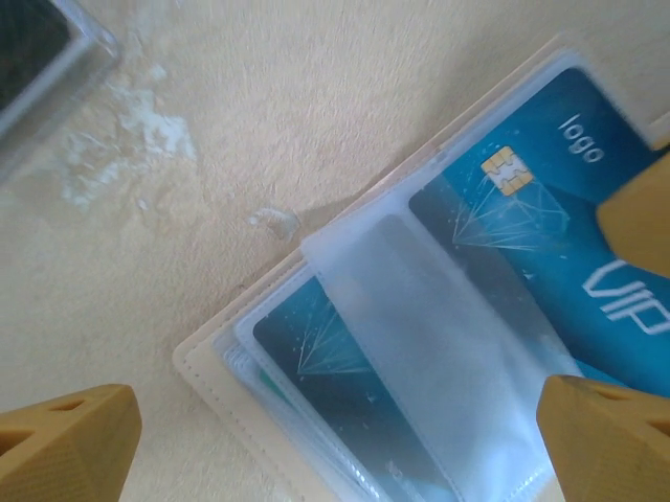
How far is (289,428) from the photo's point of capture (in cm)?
12.3

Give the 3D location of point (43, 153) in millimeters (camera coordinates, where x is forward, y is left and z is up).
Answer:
(120, 86, 28)

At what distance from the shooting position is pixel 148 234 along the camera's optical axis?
123 millimetres

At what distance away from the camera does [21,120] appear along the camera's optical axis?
120mm

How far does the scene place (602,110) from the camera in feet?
0.385

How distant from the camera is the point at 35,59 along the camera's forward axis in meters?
0.109

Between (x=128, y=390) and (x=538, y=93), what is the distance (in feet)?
0.452

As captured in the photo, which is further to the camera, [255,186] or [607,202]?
[255,186]

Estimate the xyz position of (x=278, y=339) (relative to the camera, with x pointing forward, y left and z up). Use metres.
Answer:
(0.120, 0.015, -0.027)

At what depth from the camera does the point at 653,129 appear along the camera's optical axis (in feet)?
0.438

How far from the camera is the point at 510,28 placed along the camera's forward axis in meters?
0.131

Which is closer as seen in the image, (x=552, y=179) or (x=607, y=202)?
(x=607, y=202)

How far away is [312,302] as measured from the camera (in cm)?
12.2

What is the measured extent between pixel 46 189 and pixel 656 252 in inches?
6.27

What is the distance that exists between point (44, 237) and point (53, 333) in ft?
0.094

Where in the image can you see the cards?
(586,261)
